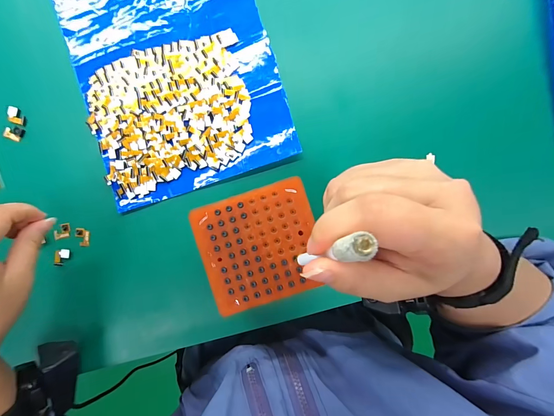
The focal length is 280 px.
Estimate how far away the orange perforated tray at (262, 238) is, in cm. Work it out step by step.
Edges: (200, 257), (314, 220)
Physical size: about 9.0 cm
Size in the image = sqrt((314 - 200)^2 + (257 - 220)^2) = 120 px
Distance = focal length * physical size / size in the image = 280 * 9.0 / 120 = 21.0 cm
